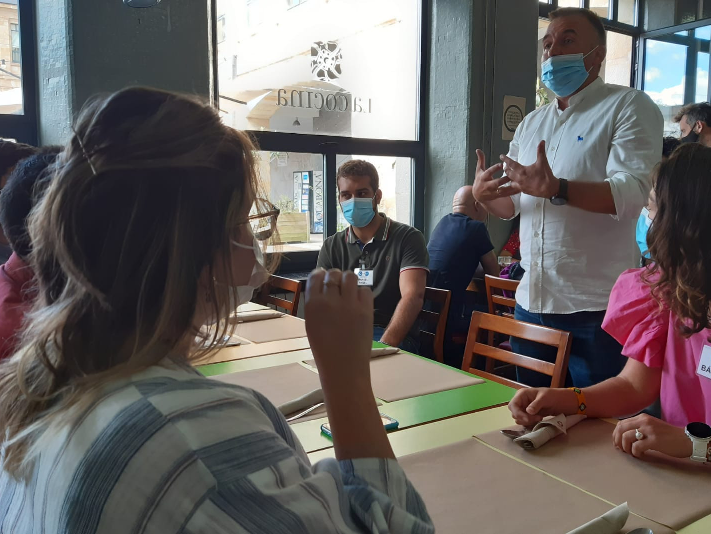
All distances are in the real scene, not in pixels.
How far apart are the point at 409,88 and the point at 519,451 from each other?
3.91m

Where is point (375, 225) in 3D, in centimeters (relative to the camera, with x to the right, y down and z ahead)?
(10, -21, 296)

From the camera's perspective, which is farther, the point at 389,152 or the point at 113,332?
the point at 389,152

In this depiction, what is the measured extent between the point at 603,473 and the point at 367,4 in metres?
4.02

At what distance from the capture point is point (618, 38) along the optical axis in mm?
5761

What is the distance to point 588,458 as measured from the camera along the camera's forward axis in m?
1.11

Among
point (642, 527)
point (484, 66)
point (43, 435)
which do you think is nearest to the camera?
point (43, 435)

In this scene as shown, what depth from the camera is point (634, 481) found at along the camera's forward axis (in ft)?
3.33

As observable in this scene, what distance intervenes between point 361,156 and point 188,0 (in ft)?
5.47

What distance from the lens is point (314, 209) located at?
4199 millimetres

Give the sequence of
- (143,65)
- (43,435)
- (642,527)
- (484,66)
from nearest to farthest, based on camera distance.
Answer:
(43,435) → (642,527) → (143,65) → (484,66)

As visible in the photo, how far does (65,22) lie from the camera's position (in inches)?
111

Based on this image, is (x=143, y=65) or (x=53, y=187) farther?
(x=143, y=65)

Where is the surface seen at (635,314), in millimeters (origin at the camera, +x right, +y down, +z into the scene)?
(655, 112, 1397)

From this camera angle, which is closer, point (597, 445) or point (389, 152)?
point (597, 445)

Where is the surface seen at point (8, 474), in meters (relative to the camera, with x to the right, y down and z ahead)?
(-0.39, 0.24, 0.67)

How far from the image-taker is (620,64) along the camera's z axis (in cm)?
592

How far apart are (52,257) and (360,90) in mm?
3955

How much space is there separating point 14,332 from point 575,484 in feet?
3.27

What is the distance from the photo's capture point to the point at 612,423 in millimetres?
1287

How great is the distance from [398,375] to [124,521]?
1.20m

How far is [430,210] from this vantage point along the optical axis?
185 inches

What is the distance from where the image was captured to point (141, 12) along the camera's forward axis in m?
2.98
